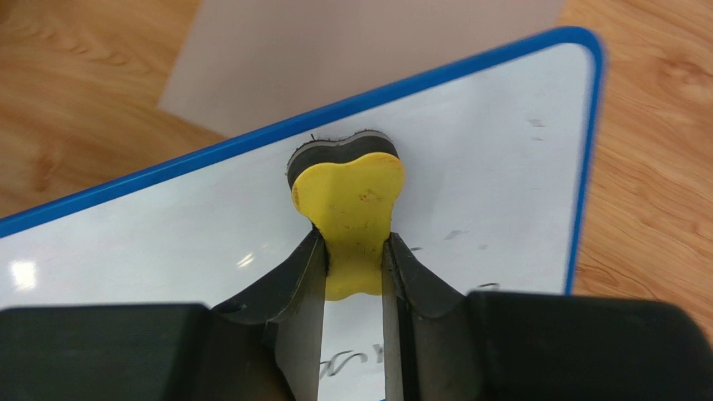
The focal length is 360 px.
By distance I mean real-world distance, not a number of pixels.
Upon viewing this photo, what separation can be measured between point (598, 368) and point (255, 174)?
0.115m

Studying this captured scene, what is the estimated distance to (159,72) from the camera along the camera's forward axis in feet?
0.875

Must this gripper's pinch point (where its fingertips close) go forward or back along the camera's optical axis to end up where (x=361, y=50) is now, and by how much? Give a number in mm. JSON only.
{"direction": "forward", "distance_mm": 121}

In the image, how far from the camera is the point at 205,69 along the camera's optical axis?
10.46 inches

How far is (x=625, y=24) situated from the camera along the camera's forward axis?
281 millimetres

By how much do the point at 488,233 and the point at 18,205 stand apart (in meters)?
0.324

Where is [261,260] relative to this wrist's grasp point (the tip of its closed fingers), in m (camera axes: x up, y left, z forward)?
(-0.009, 0.038, 0.004)

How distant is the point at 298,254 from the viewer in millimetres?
116

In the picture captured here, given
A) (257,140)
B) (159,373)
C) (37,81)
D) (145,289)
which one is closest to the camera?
(159,373)

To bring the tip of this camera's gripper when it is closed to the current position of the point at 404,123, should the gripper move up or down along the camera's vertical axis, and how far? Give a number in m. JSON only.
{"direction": "up", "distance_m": 0.046}

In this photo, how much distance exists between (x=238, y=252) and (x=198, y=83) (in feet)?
0.571

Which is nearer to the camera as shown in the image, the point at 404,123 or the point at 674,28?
the point at 404,123

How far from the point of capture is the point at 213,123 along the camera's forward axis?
0.264 m

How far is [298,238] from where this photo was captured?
0.150 meters

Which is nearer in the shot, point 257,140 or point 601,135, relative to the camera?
point 257,140

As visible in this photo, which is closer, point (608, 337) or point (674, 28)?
point (608, 337)

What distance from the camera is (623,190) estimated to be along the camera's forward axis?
0.280m

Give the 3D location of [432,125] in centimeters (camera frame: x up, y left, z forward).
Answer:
(2.9, -3.1, 13.9)

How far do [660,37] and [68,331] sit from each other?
1.291ft

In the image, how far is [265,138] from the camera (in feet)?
0.407

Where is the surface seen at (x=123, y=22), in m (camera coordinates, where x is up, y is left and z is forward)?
(0.133, 0.171, 0.266)

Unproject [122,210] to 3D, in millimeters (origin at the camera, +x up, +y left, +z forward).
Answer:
(-4, 81, 125)

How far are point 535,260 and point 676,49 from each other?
0.240m

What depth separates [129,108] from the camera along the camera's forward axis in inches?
10.47

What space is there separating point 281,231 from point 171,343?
11.4 cm

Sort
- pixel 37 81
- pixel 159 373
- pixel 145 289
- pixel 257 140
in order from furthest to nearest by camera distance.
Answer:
1. pixel 37 81
2. pixel 145 289
3. pixel 257 140
4. pixel 159 373

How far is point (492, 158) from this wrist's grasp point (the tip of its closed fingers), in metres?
0.070
